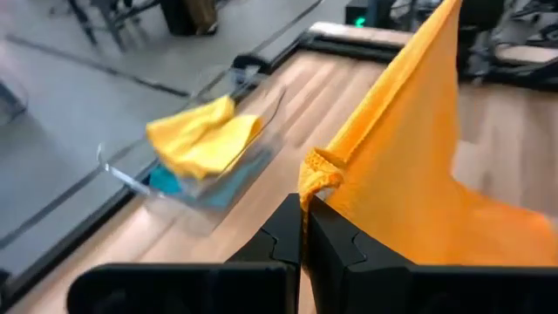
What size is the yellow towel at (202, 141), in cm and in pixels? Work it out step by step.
Actual span ≈ 16.9 cm
Edges: (159, 157), (259, 121)
Span in the image = √((259 - 159)² + (157 - 121)²) = 106 px
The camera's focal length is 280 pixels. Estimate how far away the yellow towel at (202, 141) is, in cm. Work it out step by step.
Distance from the camera = focal length · actual span / span in the image = 280 · 16.9 / 106 = 44.6 cm
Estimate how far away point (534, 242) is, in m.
0.33
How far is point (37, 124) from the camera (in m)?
2.21
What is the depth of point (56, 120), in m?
2.21
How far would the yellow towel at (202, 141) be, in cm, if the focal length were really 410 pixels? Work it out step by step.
Distance from the camera = focal length · actual span / span in the image = 410 · 16.9 / 106 = 65.4 cm
